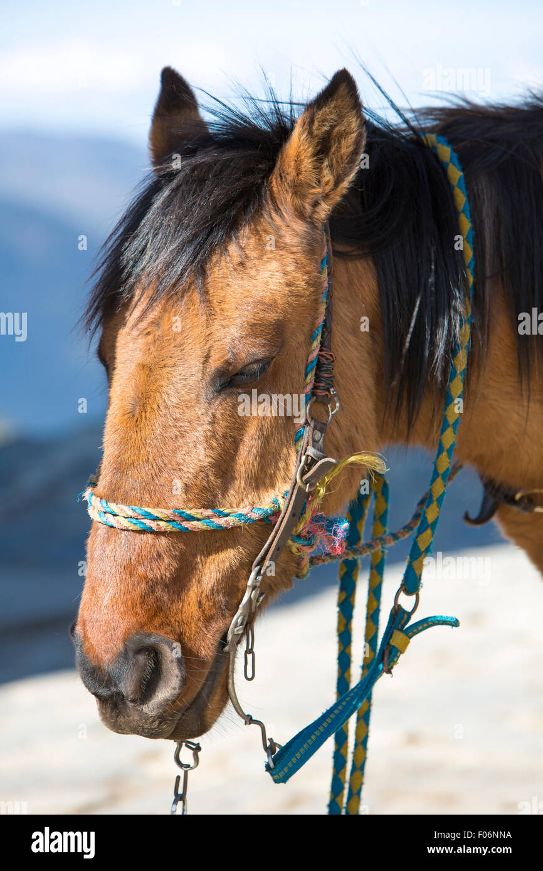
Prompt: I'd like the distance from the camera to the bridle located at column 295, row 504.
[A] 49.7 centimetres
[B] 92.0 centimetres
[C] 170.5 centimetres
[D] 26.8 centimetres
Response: B

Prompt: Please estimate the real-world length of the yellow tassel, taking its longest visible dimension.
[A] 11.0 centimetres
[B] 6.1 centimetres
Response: A

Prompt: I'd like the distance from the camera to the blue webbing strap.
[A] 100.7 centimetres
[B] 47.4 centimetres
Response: A

